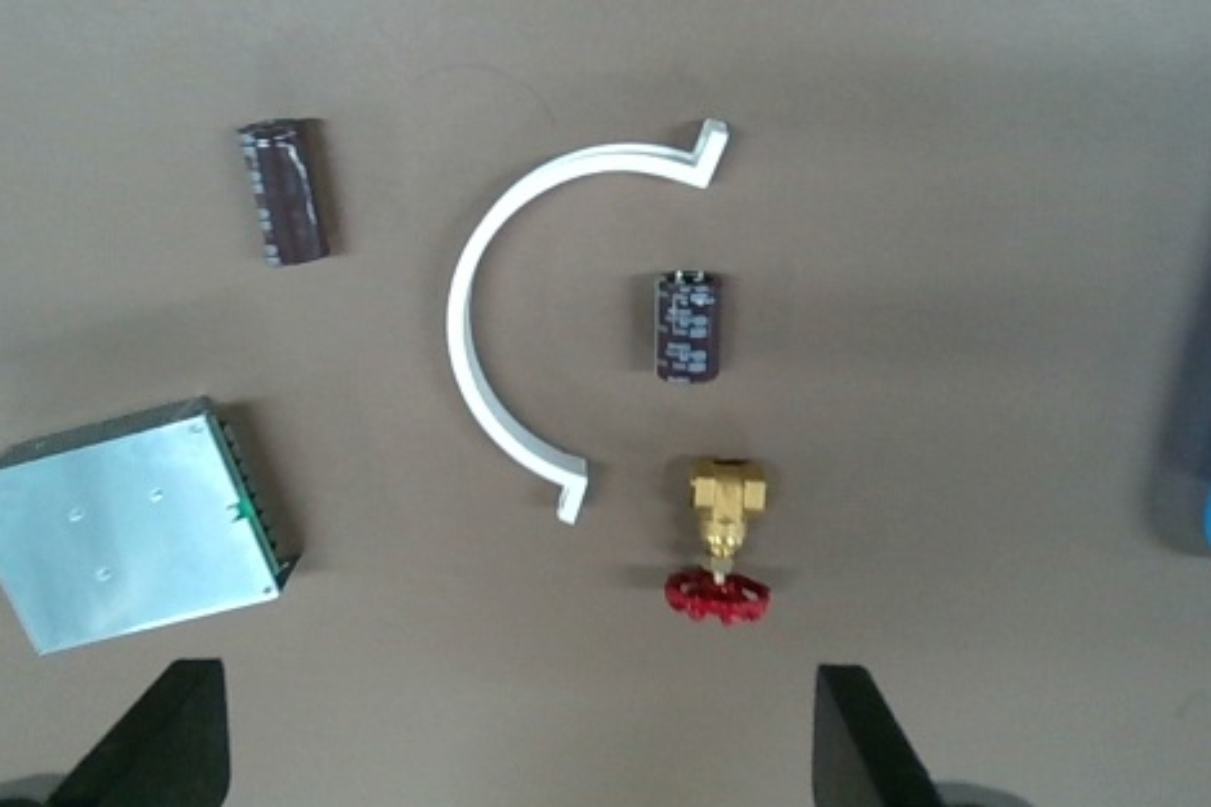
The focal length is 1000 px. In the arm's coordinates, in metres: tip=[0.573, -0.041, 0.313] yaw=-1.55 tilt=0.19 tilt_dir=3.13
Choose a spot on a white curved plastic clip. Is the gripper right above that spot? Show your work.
White curved plastic clip: pixel (691, 168)
Where the gripper would land: (564, 290)
Offset right in the image ≈ 0.057 m
Offset up in the image ≈ 0.058 m
Image right, in the arm's axes = (cos(yaw), sin(yaw)) = (cos(-1.55), sin(-1.55)) = (0.021, -1.000)
Image up, in the arm's axes = (-sin(yaw), cos(yaw)) = (1.000, 0.021)
Move = offset right × image right + offset up × image up = 0.057 × (0.021, -1.000) + 0.058 × (1.000, 0.021) = (0.059, -0.056) m
New position = tip + move = (0.573, -0.041) + (0.059, -0.056) = (0.632, -0.097) m
Distance to move = √(0.059² + (-0.056)²) = 0.081 m
Lined up (within 0.02 m)? 0.081 ≥ 0.02, so no
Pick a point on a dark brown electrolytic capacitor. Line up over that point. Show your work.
Dark brown electrolytic capacitor: pixel (274, 148)
Where the gripper would land: (564, 290)
Offset right in the image ≈ -0.123 m
Offset up in the image ≈ 0.071 m
Image right, in the arm's axes = (cos(yaw), sin(yaw)) = (cos(-1.55), sin(-1.55)) = (0.021, -1.000)
Image up, in the arm's axes = (-sin(yaw), cos(yaw)) = (1.000, 0.021)
Move = offset right × image right + offset up × image up = -0.123 × (0.021, -1.000) + 0.071 × (1.000, 0.021) = (0.068, 0.124) m
New position = tip + move = (0.573, -0.041) + (0.068, 0.124) = (0.641, 0.083) m
Distance to move = √(0.068² + 0.124²) = 0.141 m
Lined up before the move (within 0.02 m)? 0.141 ≥ 0.02, so no
